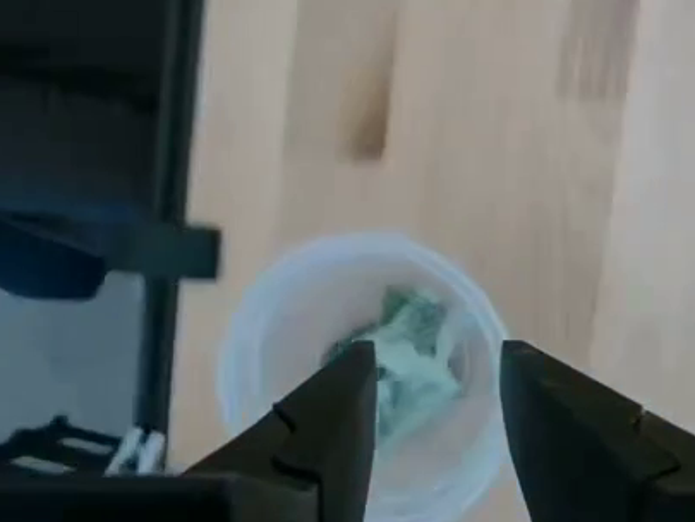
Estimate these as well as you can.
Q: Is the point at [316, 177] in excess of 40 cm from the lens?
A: no
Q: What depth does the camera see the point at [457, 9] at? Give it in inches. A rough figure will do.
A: 9
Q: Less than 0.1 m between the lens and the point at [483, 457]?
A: no
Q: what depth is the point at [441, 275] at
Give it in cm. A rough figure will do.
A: 23
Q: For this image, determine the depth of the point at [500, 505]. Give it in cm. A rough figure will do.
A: 22
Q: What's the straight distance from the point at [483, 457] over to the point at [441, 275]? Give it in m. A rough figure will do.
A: 0.08
